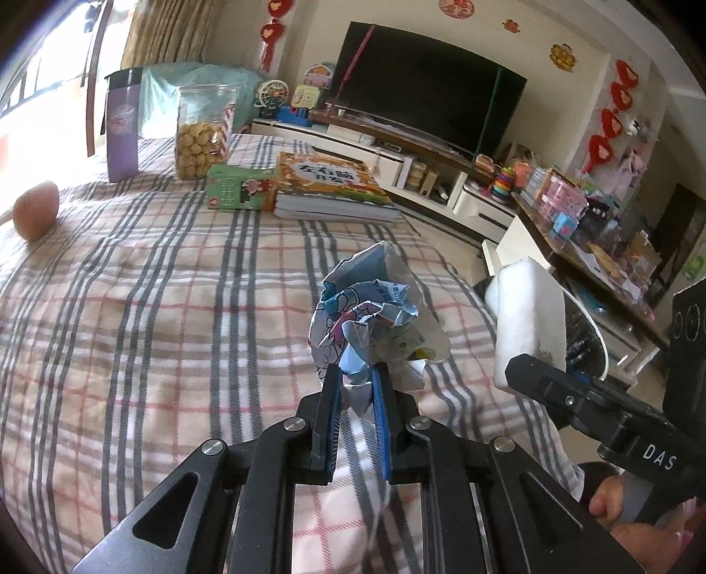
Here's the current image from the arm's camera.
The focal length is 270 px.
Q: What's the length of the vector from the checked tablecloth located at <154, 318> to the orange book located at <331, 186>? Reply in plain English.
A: Straight-line distance, the checked tablecloth located at <154, 318> to the orange book located at <331, 186>: 27.1 cm.
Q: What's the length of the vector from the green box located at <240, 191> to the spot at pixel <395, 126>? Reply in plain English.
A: Straight-line distance, the green box located at <240, 191> to the spot at pixel <395, 126>: 165.2 cm.
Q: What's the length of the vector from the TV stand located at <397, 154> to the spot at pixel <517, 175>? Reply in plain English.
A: Straight-line distance, the TV stand located at <397, 154> to the spot at pixel <517, 175>: 76.7 cm.
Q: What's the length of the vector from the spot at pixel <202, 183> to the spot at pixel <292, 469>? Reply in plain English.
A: Straight-line distance, the spot at pixel <202, 183> to the spot at pixel <292, 469>: 39.5 cm.
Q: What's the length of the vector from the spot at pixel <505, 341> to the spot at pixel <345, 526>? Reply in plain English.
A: Straight-line distance, the spot at pixel <505, 341> to the spot at pixel <345, 526>: 12.8 cm.
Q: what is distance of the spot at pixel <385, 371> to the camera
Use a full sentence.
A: The image puts the spot at pixel <385, 371> at a depth of 10.7 cm.
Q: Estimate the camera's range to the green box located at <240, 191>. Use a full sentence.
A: In camera coordinates, the green box located at <240, 191> has a depth of 27.6 cm.
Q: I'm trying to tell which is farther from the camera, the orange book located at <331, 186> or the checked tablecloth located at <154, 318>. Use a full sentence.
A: Measured from the camera, the farther of the orange book located at <331, 186> and the checked tablecloth located at <154, 318> is the orange book.
